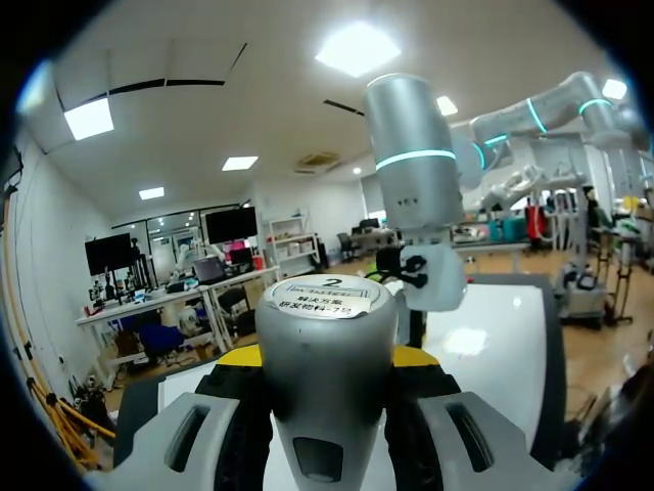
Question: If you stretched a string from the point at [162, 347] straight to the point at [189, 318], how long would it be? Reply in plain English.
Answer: I'd say 1.766 meters.

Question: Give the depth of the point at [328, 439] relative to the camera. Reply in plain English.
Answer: It's 0.063 meters away.

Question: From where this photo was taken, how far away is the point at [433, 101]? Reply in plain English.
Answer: Approximately 0.183 meters.

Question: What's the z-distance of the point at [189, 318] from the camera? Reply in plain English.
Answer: The point at [189, 318] sits about 2.593 meters away.

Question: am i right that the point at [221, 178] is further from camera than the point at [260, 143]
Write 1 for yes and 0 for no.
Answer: 1

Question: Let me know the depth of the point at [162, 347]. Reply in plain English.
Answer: Roughly 1.095 meters from the viewpoint.

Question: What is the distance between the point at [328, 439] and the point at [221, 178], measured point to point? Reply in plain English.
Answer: Approximately 5.038 meters.

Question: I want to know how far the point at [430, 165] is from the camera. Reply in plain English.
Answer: Somewhere near 0.188 meters.

